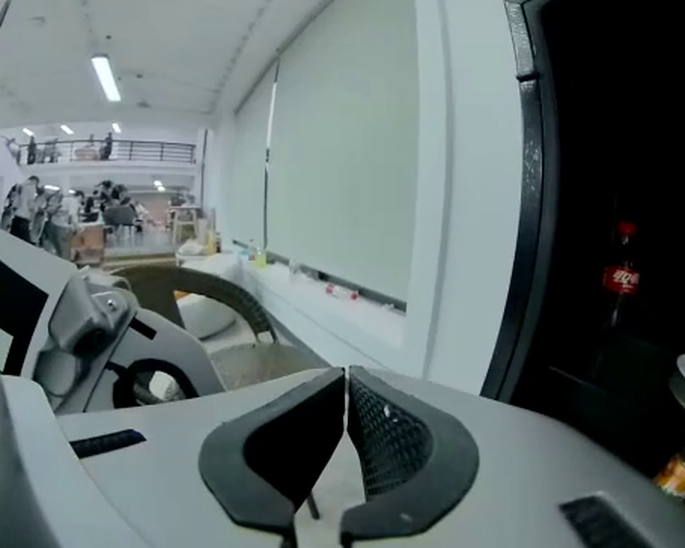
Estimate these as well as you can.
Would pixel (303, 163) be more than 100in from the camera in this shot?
nope
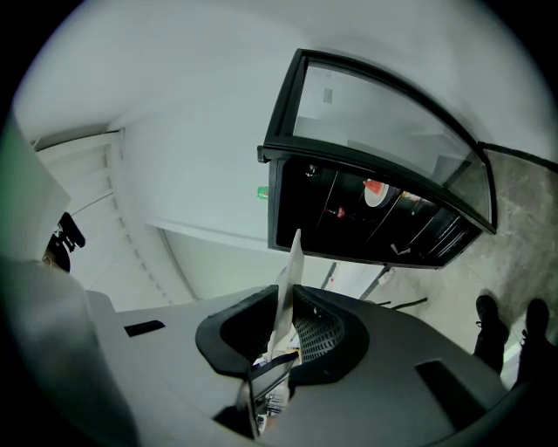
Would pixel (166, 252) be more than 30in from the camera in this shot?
yep
